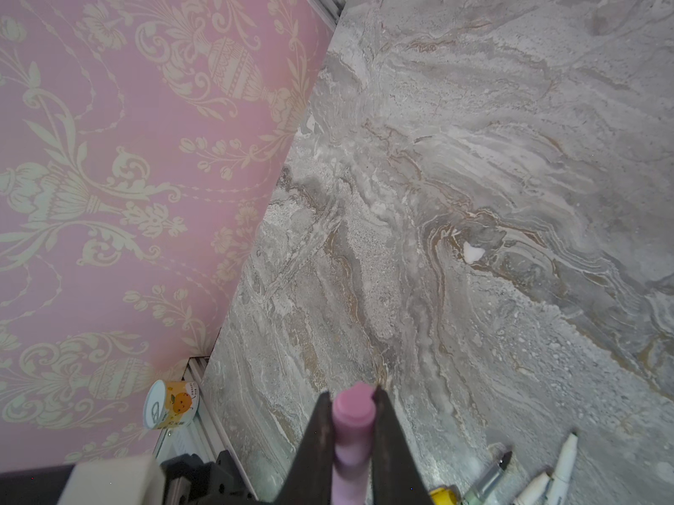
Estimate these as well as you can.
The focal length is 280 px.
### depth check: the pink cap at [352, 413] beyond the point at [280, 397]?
No.

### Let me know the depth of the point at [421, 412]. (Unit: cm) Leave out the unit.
27.1

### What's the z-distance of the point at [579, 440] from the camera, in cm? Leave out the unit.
19.5

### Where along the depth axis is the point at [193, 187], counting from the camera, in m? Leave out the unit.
0.513

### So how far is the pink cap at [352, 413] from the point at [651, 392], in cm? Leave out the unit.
22.5

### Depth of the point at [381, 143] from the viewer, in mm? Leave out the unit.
377

